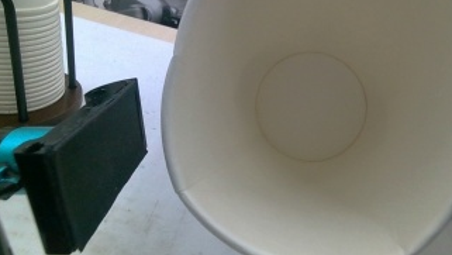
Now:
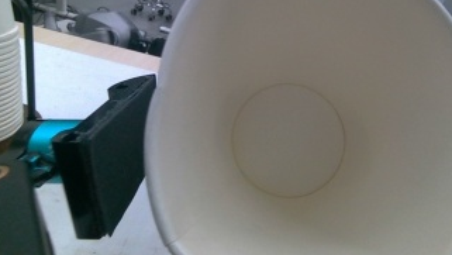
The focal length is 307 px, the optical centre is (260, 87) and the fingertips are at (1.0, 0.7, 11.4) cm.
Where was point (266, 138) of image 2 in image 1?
[291, 106]
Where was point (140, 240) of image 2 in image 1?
[169, 202]
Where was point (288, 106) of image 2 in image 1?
[314, 74]
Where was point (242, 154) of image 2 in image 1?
[267, 120]
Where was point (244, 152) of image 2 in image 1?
[268, 119]
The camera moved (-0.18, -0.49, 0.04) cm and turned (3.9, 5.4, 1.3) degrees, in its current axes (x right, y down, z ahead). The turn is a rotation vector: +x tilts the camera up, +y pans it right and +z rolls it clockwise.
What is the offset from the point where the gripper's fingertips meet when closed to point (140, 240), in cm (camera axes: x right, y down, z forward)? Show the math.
Match in image 1: (169, 202)
Lens distortion: small
With the camera's turn undone = (169, 202) rotated by (-3.9, -5.4, -1.3) degrees = (136, 233)
Shift in y = 233 − 240 = -7 px, too small to triangulate
Estimated depth ≈ 23.0 cm
Right of the camera ≈ -9.1 cm
Down from the camera ≈ 11.6 cm
From the fingertips = (right, down, depth) − fingertips = (-9.1, 11.6, 23.0) − (1.0, 0.7, 11.4) = (-10.1, 10.9, 11.6) cm
Between the fingers? no
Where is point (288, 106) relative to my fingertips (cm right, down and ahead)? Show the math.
Match in image 1: (314, 74)
Lens distortion: small
With the camera's turn undone = (314, 74) rotated by (-3.9, -5.4, -1.3) degrees = (284, 94)
Shift in y = 94 − 106 = -12 px
Pixels from centre = 94 − 87 = 7 px
Depth = (focal length × move down − pixels from centre × move ahead) ÷ shift = (307 × (-0.49) − 7 × 0.04) ÷ (-12) = (-150.43 − 0.28) ÷ (-12) = -150.71 ÷ (-12) = 12.6 cm
Right of the camera = (x − centre x) × depth ÷ focal length = (288 − 260) × 12.6 ÷ 307 = 1.1 cm
Down from the camera = (y − centre y) × depth ÷ focal length = (106 − 87) × 12.6 ÷ 307 = 0.8 cm
From the fingertips = (right, down, depth) − fingertips = (1.1, 0.8, 12.6) − (1.0, 0.7, 11.4) = (0.1, 0.1, 1.2) cm
Between the fingers? maybe
